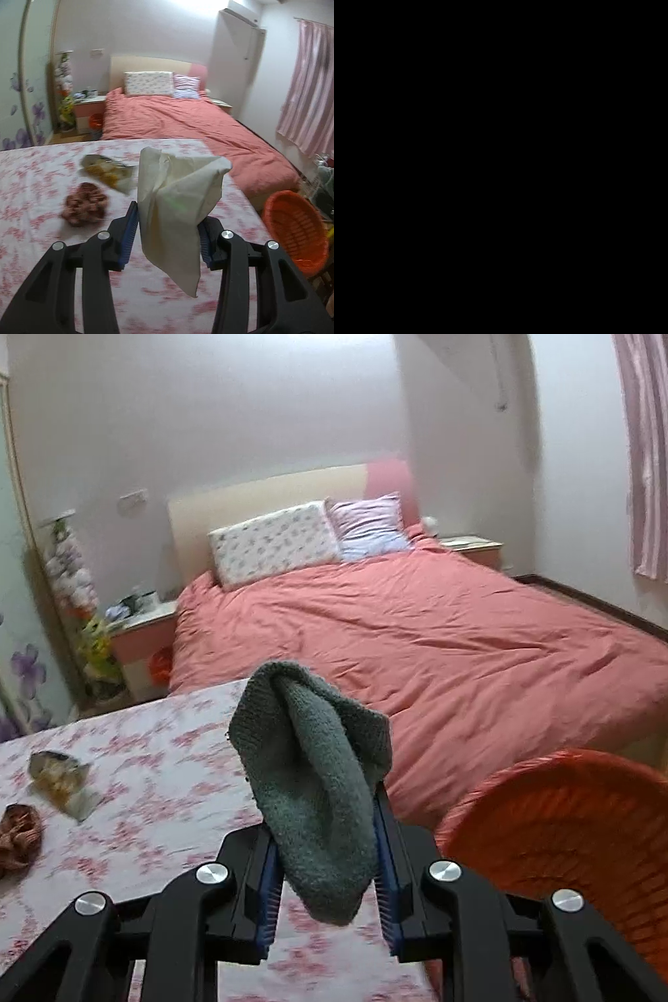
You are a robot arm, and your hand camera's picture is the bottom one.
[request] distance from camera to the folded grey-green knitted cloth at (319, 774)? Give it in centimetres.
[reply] 9.5 cm
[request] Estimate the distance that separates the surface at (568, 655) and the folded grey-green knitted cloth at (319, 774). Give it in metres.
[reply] 1.104 m
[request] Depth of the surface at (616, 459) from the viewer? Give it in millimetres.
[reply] 1881 mm
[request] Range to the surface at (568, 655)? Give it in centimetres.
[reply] 98.7 cm
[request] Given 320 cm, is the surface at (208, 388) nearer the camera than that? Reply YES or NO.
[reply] YES
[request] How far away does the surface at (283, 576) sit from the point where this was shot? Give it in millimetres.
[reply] 2102 mm
